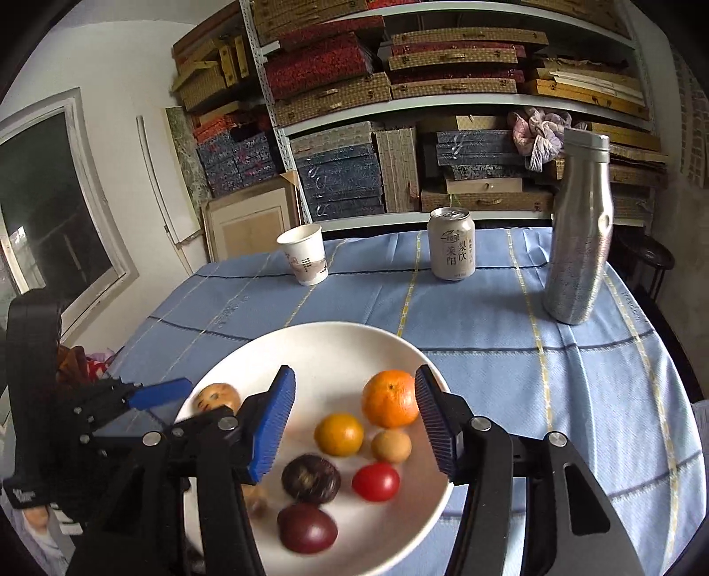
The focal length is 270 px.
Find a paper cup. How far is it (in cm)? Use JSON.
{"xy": [304, 248], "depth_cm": 39.9}
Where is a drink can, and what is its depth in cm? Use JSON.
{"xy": [451, 227], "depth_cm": 31.7}
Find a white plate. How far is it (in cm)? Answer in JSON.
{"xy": [333, 359], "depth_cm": 27.6}
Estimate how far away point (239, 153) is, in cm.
125.2
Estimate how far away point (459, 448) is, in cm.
7.0
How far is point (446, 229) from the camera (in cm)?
32.2
